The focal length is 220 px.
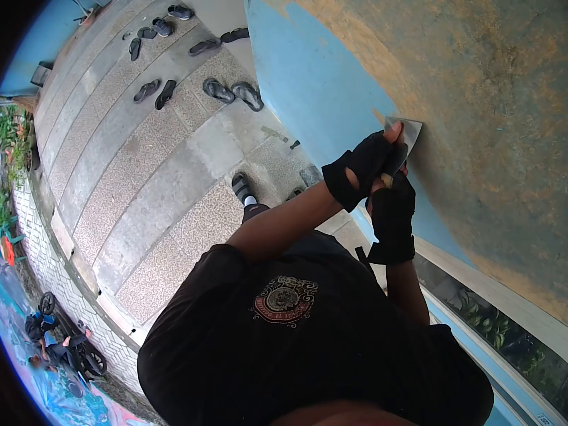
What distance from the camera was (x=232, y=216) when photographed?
4.961 feet

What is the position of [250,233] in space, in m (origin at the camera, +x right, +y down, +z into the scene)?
(-0.062, 0.037, 0.396)

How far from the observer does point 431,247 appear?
0.515 m

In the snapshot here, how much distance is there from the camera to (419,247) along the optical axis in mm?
589

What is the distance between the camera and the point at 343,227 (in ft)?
5.137

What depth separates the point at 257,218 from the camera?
39.5cm

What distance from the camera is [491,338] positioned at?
155.7cm

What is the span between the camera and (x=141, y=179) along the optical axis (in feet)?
4.576

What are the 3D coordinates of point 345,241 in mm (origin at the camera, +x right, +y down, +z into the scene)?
(483, 225, 1673)

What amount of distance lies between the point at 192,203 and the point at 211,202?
14.4cm

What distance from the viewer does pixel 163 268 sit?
61.53 inches

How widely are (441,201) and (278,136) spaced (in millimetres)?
1217

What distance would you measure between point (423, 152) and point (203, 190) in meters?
1.396

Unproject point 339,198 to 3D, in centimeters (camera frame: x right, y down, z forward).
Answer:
(9.1, -2.4, 34.8)

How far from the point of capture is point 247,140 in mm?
1405
